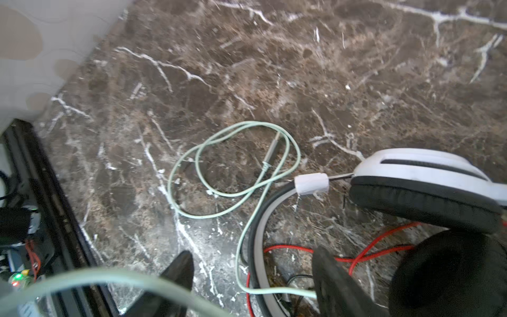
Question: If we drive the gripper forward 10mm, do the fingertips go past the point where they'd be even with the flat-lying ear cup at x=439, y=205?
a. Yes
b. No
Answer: b

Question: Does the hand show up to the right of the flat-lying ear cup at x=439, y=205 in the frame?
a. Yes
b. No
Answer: b

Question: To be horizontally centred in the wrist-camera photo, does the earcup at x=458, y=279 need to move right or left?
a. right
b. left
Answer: b

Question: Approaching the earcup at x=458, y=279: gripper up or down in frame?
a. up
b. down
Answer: b

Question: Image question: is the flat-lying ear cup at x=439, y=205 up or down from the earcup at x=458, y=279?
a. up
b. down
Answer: a

